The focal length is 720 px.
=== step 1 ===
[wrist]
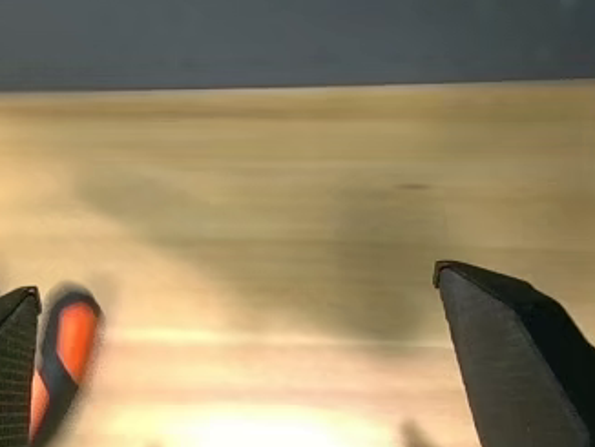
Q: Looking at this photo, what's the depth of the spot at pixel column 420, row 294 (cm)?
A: 25.6 cm
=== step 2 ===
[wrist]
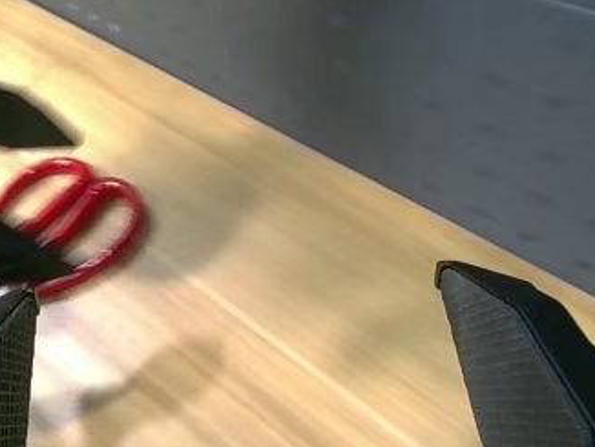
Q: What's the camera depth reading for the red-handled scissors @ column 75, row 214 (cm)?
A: 37.6 cm
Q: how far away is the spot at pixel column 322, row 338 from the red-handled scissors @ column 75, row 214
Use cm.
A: 15.0 cm
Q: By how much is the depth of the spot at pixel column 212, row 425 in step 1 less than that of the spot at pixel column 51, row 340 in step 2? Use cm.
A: 10.9 cm
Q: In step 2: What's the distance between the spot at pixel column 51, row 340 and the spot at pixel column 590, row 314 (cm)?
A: 24.3 cm
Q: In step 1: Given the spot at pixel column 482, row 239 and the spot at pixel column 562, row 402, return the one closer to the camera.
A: the spot at pixel column 562, row 402
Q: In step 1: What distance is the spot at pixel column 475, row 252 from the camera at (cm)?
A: 26.6 cm
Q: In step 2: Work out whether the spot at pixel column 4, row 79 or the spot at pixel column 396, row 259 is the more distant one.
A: the spot at pixel column 4, row 79
